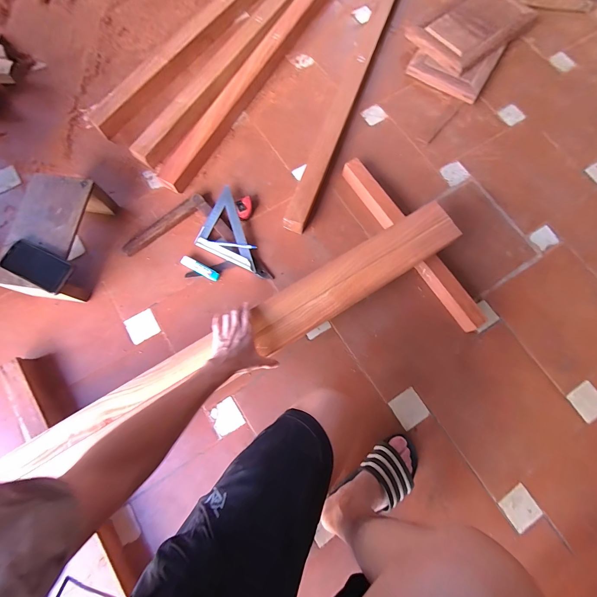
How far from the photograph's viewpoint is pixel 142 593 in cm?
38.9

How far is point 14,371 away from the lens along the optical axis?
0.671 m

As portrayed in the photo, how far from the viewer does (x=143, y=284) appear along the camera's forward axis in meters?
0.775

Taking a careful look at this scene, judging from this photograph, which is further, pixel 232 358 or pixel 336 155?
pixel 336 155

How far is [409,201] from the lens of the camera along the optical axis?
870 millimetres

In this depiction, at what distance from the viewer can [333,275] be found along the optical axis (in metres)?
0.687

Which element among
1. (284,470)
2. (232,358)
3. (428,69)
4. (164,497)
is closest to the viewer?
(284,470)

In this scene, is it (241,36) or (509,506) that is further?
(241,36)

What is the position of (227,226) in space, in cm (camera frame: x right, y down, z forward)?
(-19.4, -19.6, 81.3)

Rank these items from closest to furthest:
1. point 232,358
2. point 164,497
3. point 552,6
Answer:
point 232,358 → point 164,497 → point 552,6

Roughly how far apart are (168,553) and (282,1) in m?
1.486

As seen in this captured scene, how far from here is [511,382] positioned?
753 mm

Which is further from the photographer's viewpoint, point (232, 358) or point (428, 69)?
point (428, 69)

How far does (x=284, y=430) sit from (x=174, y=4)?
1.434 m

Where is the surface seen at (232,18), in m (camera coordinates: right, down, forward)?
(-0.222, -0.945, 1.002)

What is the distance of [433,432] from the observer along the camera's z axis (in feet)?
2.279

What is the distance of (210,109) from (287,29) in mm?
410

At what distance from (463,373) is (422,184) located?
0.545 meters

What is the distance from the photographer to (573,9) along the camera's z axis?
1066mm

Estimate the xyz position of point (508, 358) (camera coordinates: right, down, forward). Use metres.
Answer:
(0.537, 0.153, 0.759)

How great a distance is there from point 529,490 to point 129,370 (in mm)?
973

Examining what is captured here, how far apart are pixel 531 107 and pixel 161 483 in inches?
58.69

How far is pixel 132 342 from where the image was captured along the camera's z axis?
2.397ft
